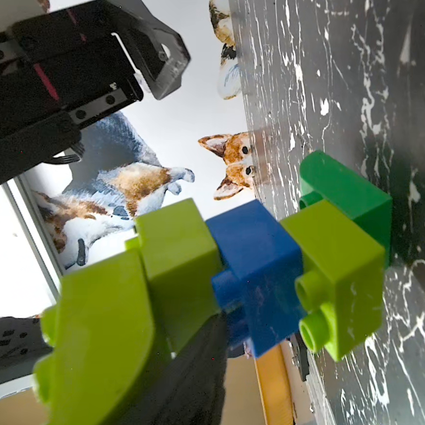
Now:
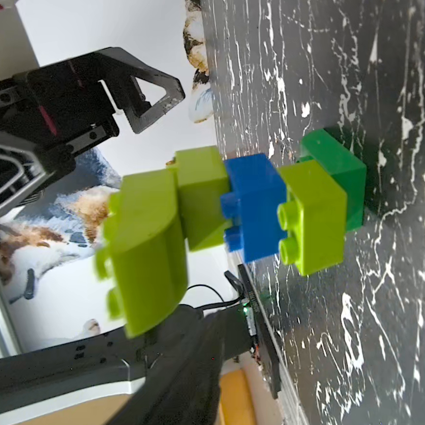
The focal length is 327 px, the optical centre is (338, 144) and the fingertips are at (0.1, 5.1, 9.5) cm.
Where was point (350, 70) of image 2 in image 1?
[374, 70]
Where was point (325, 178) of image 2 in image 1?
[347, 226]
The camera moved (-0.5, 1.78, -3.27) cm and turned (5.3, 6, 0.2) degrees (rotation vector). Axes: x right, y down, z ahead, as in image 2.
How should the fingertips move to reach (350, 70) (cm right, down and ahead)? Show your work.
Same point in image 1: (374, 70)
Lens distortion: small
With the camera's turn undone = (374, 70) rotated by (-5.3, -6, -0.2) degrees = (339, 102)
Parallax in y = 102 - 70 = 32 px
Pixels from centre = 102 - 144 = -42 px
Depth = (focal length · move down - pixels from centre · move ahead) / parallax = (327 · 1.78 - (-42) · (-3.27)) / 32 = (582.06 - 137.34) / 32 = 444.72 / 32 = 13.9 cm
Right of the camera ≈ 0.5 cm
Down from the camera ≈ -2.9 cm
From the fingertips = (right, down, depth) - fingertips = (0.5, -2.9, 13.9) - (0.1, 5.1, 9.5) = (0.4, -8.0, 4.4) cm
If I closed now, would that point be between the fingertips? no
